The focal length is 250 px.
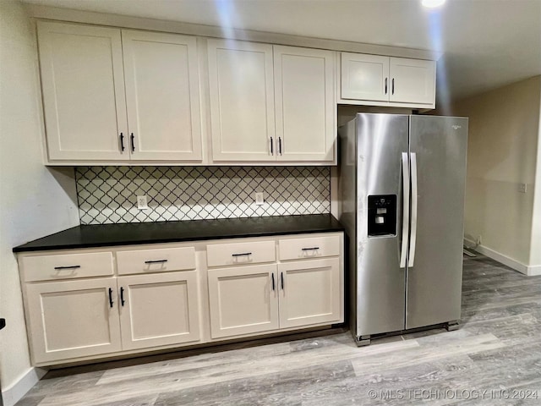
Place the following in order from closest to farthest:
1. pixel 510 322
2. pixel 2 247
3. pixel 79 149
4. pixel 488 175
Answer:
pixel 2 247 < pixel 79 149 < pixel 510 322 < pixel 488 175

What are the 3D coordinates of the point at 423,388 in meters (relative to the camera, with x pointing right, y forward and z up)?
(0.95, 1.53, -1.14)

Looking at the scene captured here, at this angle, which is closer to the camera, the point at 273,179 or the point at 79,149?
the point at 79,149

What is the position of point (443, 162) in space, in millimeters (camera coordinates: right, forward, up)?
(1297, 1863, 301)

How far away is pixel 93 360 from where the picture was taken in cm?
179

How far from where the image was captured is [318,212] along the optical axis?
2.46 meters

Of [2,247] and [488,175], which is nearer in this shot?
[2,247]

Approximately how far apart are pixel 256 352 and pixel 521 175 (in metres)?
3.61

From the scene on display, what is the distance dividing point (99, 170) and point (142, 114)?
672 mm

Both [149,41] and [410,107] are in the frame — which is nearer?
[149,41]

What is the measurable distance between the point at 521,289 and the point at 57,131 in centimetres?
450

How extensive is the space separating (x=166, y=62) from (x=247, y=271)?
1.63 meters

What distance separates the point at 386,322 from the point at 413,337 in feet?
1.05

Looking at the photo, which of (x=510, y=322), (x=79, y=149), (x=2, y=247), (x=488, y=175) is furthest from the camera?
(x=488, y=175)

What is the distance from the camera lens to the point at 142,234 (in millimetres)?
1794

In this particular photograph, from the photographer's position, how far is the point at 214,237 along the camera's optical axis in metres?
1.76

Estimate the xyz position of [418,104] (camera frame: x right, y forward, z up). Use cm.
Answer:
(130, 219, 87)

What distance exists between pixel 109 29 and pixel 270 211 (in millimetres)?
1811

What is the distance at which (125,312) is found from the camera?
169 centimetres

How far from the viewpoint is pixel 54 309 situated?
160cm

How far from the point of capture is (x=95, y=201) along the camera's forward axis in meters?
2.08

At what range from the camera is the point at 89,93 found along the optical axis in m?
1.71

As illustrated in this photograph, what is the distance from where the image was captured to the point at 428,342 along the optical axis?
1.96 m
